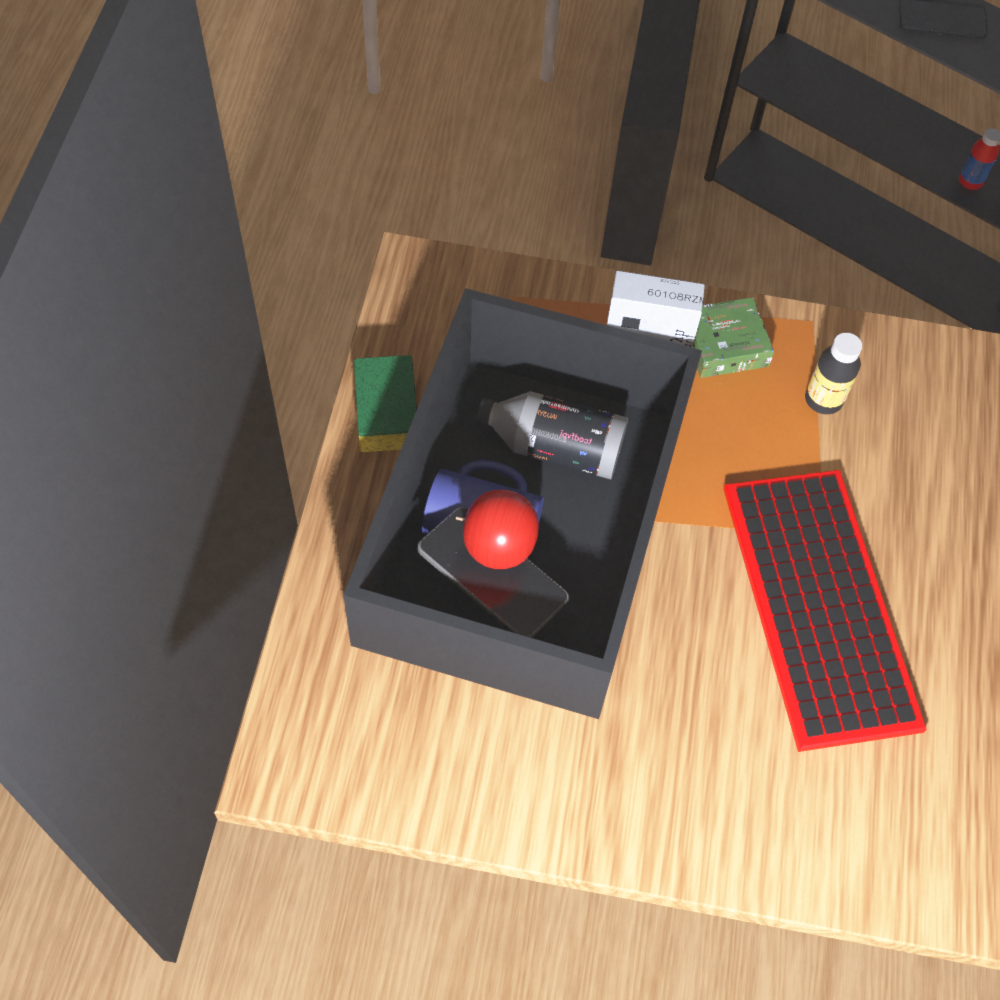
Could you check if the phone at [491, 587] is closer to the camera than 50 centimeters? no
In this picture, how far from the camera is the bottle at [834, 374] in cm? It's about 147 centimeters away.
How do the point at [295, 906] and the sponge at [384, 401] compare, which is closer to the camera? The sponge at [384, 401] is closer to the camera.
